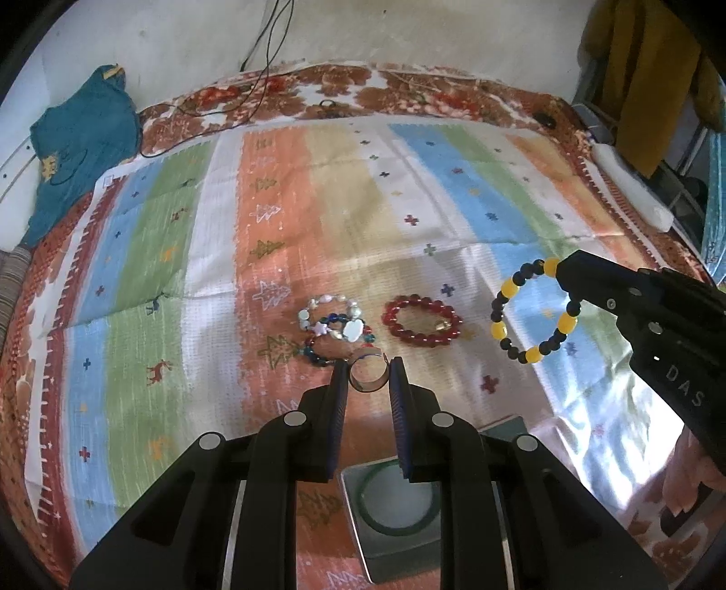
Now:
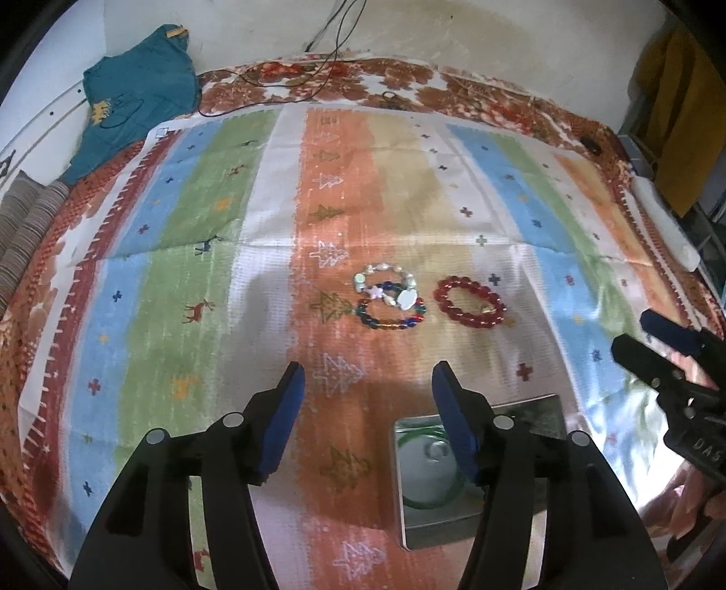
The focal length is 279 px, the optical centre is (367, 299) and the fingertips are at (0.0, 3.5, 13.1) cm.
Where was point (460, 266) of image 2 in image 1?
[409, 282]
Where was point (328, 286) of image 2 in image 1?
[273, 328]
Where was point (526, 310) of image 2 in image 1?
[486, 317]
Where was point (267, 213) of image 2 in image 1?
[208, 259]
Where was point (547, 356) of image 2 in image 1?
[514, 363]
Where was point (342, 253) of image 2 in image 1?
[284, 290]
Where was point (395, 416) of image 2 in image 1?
[357, 454]
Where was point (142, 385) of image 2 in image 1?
[124, 449]
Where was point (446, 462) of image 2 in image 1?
[419, 489]
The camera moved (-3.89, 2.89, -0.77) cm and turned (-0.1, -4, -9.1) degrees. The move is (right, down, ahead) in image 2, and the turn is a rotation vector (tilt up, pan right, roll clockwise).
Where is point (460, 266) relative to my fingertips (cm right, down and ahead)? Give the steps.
In image 1: (409, 282)
Lens distortion: too large to triangulate
Depth ≈ 31.3 cm
Right of the camera ≈ 10.9 cm
Down from the camera ≈ -3.9 cm
Offset = (right, down, depth) − fingertips = (10.9, -3.9, 31.3) − (0.0, 3.5, 13.1) = (10.9, -7.4, 18.2) cm
Between the fingers? no
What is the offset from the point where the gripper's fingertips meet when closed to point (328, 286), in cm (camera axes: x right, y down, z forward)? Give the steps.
In image 1: (273, 328)
Lens distortion: too large to triangulate
Depth ≈ 28.1 cm
Right of the camera = (x − centre x) × depth ÷ focal length = (328 − 367) × 28.1 ÷ 279 = -3.9 cm
Down from the camera = (y − centre y) × depth ÷ focal length = (286 − 299) × 28.1 ÷ 279 = -1.3 cm
Offset = (right, down, depth) − fingertips = (-3.9, -1.3, 28.1) − (0.0, 3.5, 13.1) = (-3.9, -4.8, 15.0) cm
Between the fingers? no
